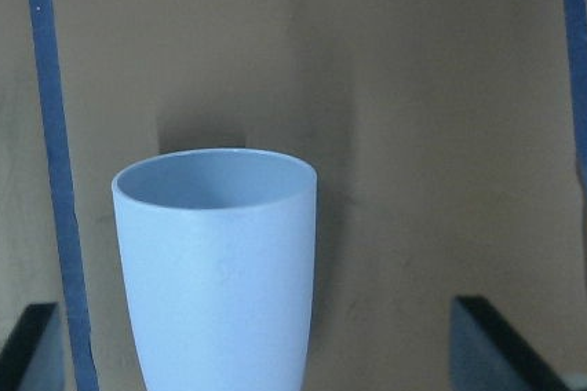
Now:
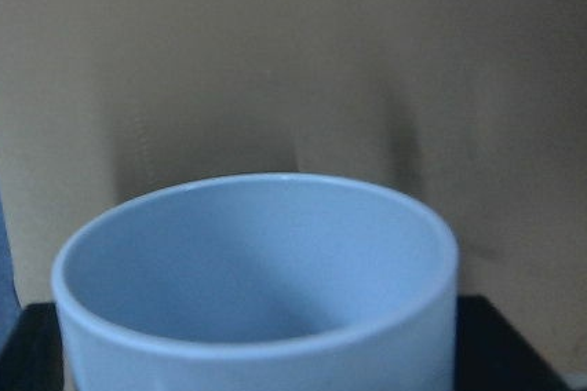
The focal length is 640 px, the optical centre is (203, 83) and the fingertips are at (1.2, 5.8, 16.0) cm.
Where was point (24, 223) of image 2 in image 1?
[82, 172]
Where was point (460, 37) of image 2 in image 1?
[343, 73]
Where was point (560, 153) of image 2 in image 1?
[400, 143]
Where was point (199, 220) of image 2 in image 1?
[188, 175]
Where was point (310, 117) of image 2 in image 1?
[255, 117]
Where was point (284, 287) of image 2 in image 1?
[233, 202]
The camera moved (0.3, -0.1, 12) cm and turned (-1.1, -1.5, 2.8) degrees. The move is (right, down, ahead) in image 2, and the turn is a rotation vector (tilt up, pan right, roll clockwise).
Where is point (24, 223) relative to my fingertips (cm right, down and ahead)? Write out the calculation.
Same point in image 1: (82, 172)
Lens distortion: small
Corrected for the turn = (82, 172) rotated by (1.1, 1.5, -2.8) degrees = (104, 164)
Disparity in x = 104 - 24 = 80 px
Pixels from centre = 104 - 203 = -99 px
Depth = (focal length × move right - pixels from centre × move ahead) / disparity = (640 × 0.3 - (-99) × 12) / 80 = (192 - (-1188)) / 80 = 1380 / 80 = 17.2 cm
Right of the camera = (x - centre x) × depth / focal length = (24 - 203) × 17.2 / 640 = -4.8 cm
Down from the camera = (y - centre y) × depth / focal length = (223 - 83) × 17.2 / 640 = 3.8 cm
From the fingertips = (right, down, depth) - fingertips = (-4.8, 3.8, 17.2) - (1.2, 5.8, 16.0) = (-6.0, -2.0, 1.2) cm
Between the fingers? no
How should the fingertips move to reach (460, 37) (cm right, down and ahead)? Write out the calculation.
Same point in image 1: (343, 73)
Lens distortion: small
Corrected for the turn = (343, 73) rotated by (1.1, 1.5, -2.8) degrees = (360, 53)
Disparity in x = 360 - 460 = -100 px
Pixels from centre = 360 - 203 = 157 px
Depth = (focal length × move right - pixels from centre × move ahead) / disparity = (640 × 0.3 - 157 × 12) / (-100) = (192 - 1884) / (-100) = -1692 / (-100) = 16.9 cm
Right of the camera = (x - centre x) × depth / focal length = (460 - 203) × 16.9 / 640 = 6.8 cm
Down from the camera = (y - centre y) × depth / focal length = (37 - 83) × 16.9 / 640 = -1.2 cm
From the fingertips = (right, down, depth) - fingertips = (6.8, -1.2, 16.9) - (1.2, 5.8, 16.0) = (5.6, -7.0, 0.9) cm
Between the fingers? no
